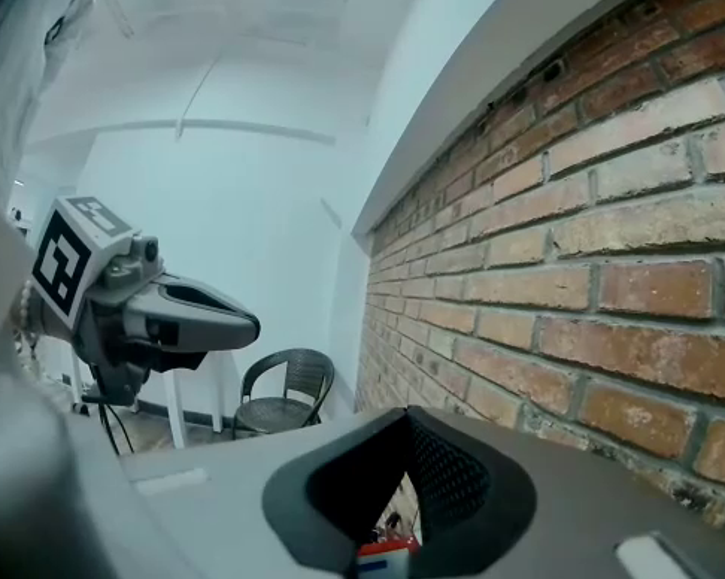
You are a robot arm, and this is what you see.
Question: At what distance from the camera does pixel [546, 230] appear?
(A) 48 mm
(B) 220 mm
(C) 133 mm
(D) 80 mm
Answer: (B) 220 mm

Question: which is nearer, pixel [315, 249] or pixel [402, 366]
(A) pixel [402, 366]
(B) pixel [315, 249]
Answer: (A) pixel [402, 366]

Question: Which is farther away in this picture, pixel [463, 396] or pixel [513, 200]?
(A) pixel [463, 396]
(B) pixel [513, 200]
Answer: (A) pixel [463, 396]

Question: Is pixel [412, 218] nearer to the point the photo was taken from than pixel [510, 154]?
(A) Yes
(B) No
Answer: (B) No

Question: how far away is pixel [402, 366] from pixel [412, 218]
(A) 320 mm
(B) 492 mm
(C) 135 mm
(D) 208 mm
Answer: (B) 492 mm

